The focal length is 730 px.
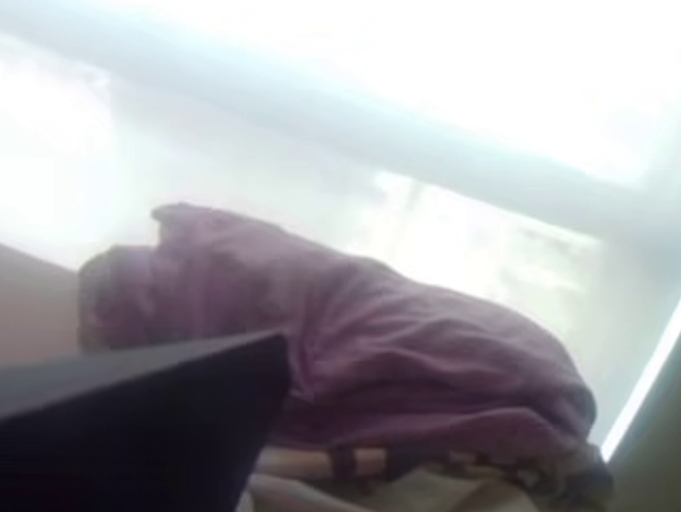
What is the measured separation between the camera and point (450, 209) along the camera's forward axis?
0.74 m

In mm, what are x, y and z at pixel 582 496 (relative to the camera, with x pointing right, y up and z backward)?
(135, -145, -397)

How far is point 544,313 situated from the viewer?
0.79m

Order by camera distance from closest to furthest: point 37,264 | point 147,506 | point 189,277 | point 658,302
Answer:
point 147,506 < point 189,277 < point 37,264 < point 658,302

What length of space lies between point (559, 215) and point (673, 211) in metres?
0.14

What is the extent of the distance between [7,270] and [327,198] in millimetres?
325

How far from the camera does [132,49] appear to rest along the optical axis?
676 millimetres

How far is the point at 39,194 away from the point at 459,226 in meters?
0.44

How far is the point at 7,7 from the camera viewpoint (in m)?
0.66

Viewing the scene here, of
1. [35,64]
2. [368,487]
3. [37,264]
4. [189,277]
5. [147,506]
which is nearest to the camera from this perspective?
[147,506]

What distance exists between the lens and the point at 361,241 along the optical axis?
29.49 inches

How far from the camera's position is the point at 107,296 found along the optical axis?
410 mm

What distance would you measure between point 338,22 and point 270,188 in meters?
0.18

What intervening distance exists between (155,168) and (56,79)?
0.453 ft

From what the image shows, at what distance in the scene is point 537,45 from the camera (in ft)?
2.23

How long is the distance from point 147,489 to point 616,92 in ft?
2.35

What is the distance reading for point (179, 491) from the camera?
83 millimetres

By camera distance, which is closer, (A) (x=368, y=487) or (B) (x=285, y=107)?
(A) (x=368, y=487)

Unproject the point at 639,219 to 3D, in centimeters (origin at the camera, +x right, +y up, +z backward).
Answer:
(32.5, 3.6, -75.0)

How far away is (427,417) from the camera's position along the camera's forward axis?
0.39 metres

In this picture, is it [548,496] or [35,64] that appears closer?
[548,496]

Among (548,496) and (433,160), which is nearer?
(548,496)

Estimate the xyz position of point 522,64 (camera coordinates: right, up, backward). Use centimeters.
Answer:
(17.8, 18.9, -68.7)
